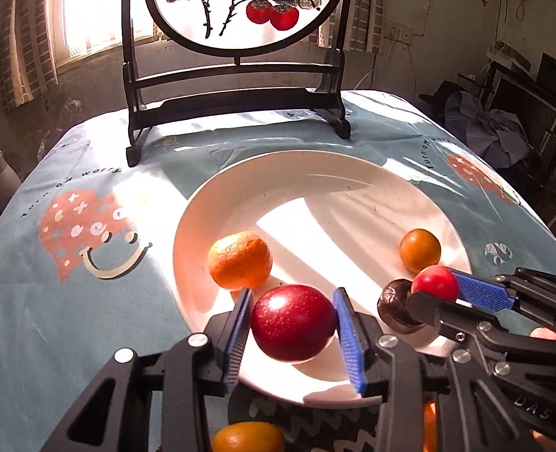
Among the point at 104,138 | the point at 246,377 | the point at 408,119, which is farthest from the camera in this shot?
the point at 408,119

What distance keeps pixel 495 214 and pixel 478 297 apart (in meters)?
0.253

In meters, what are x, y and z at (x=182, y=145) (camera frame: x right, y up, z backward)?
(-0.143, 0.119, -0.344)

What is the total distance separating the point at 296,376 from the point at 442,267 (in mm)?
111

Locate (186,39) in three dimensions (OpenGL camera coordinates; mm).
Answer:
(-146, 288, -294)

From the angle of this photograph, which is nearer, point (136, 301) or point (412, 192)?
point (136, 301)

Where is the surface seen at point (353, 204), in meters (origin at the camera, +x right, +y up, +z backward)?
(0.082, 0.023, -0.264)

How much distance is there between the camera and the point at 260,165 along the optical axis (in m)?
0.267

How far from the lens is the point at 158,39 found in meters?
0.656

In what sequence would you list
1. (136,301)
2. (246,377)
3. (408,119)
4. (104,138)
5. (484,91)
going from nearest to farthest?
(246,377) → (136,301) → (104,138) → (408,119) → (484,91)

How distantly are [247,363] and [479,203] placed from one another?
0.358 metres

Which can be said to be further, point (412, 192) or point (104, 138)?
point (104, 138)

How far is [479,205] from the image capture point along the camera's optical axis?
0.890 feet

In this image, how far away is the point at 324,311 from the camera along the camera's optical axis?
103mm

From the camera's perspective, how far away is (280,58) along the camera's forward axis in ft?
2.857

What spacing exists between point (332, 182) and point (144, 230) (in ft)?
0.692

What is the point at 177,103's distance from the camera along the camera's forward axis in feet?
1.152

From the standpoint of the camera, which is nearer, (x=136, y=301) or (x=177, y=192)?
(x=136, y=301)

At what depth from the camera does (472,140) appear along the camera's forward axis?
0.762 meters

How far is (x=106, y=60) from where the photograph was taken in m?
0.640

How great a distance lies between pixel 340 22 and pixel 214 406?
509 millimetres

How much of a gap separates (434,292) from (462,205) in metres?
0.223

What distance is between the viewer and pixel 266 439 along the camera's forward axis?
0.100 meters
